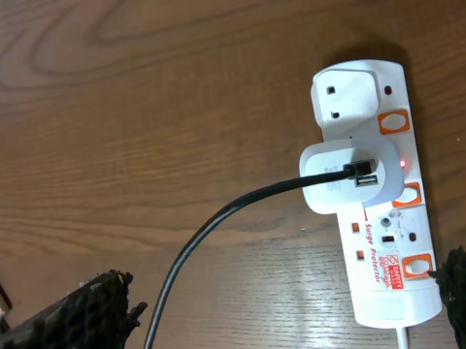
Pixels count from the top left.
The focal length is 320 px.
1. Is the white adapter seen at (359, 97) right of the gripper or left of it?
Right
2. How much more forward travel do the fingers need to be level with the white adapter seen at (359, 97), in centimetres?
Around 16.1 centimetres
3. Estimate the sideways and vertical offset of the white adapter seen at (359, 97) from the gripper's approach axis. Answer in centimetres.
Right 6.3 centimetres, up 2.6 centimetres
